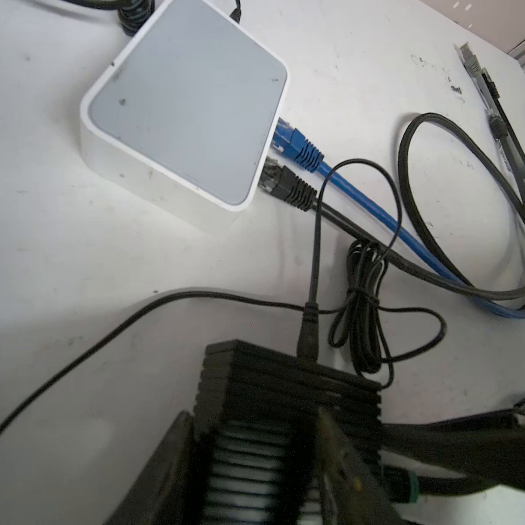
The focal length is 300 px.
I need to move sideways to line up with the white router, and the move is 2.8 cm left.
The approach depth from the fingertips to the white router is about 7.4 cm.
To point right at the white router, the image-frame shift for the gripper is up.
